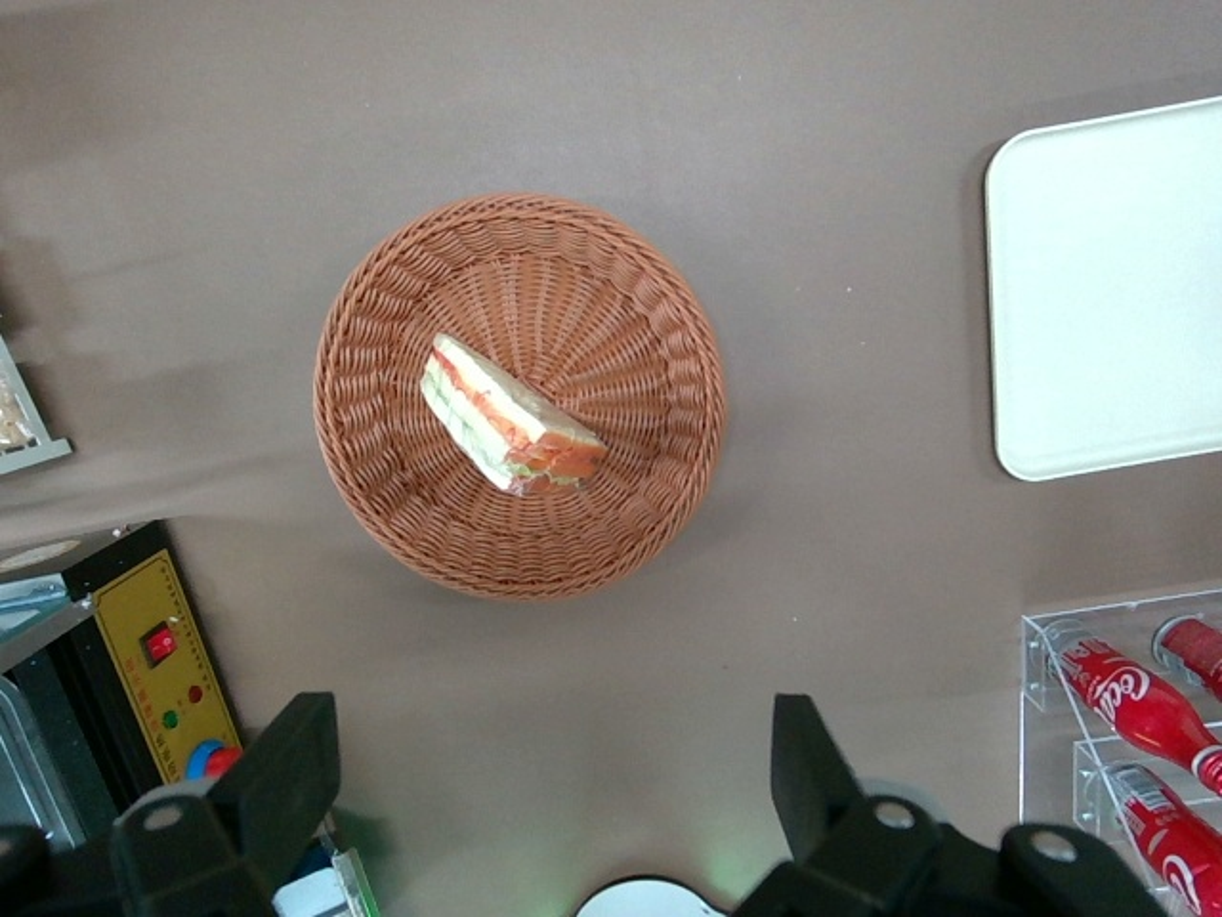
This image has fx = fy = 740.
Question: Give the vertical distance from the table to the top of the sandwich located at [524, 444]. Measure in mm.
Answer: 132

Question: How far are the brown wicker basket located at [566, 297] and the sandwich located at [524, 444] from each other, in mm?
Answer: 143

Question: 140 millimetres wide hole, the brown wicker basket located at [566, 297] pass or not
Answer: No

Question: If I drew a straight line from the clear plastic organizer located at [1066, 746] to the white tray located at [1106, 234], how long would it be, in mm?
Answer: 443

